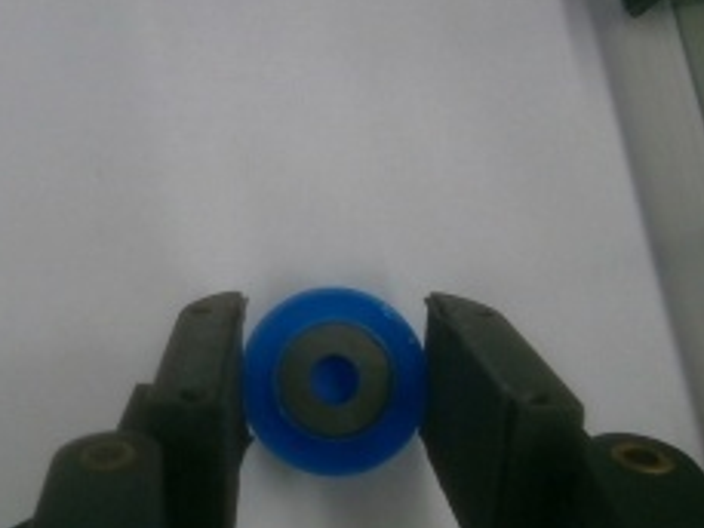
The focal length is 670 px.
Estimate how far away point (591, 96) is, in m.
0.127
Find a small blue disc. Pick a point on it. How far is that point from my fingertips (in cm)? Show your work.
Where the fingertips would meet: at (325, 339), depth ≈ 11.2 cm
Small blue disc: at (333, 382), depth ≈ 8.8 cm
Ahead = object depth − fingertip depth = 8.8 − 11.2 = -2.4 cm
Right of the fingertips ≈ -0.1 cm
Down from the fingertips ≈ 0.4 cm
Straight-line distance = √(ahead² + right² + down²) = √((-2.4)² + (-0.1)² + 0.4²) = 2.4 cm
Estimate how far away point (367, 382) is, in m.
0.086
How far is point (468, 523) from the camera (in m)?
0.077
